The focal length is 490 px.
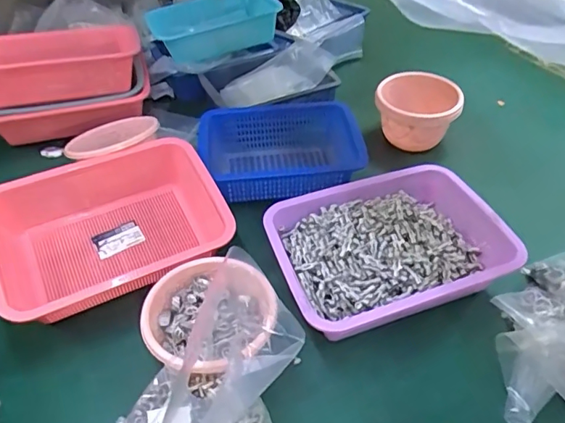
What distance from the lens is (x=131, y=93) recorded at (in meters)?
0.89

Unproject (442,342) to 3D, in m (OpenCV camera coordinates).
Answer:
(0.203, 0.168, 0.614)

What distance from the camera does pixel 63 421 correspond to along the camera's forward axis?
56.6 cm

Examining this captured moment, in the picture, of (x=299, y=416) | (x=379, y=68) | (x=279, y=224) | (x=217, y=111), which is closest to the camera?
(x=299, y=416)

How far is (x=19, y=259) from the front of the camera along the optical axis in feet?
2.28

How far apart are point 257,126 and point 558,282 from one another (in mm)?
532

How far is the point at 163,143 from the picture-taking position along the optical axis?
29.46 inches

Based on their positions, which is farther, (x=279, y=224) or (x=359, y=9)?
(x=359, y=9)

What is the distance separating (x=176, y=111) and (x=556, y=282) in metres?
0.75

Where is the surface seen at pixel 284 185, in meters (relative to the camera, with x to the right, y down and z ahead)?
(0.004, -0.041, 0.757)

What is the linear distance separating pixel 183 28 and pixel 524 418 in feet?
3.03

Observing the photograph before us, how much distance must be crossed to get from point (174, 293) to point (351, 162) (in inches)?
13.03

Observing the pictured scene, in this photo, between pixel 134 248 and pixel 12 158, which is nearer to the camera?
pixel 134 248

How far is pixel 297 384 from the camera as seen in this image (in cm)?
58.1

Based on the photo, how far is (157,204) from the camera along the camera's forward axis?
0.78 metres

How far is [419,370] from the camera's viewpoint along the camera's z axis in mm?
588

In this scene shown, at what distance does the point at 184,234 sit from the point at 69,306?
253mm

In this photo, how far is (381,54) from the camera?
113.5cm

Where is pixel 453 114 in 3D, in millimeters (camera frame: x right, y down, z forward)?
(294, -168, 826)

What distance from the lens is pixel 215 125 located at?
33.67 inches

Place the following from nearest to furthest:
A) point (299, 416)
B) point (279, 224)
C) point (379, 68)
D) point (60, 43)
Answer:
point (299, 416), point (279, 224), point (60, 43), point (379, 68)

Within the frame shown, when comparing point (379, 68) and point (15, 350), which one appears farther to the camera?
point (379, 68)

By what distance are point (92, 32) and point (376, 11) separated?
0.62m
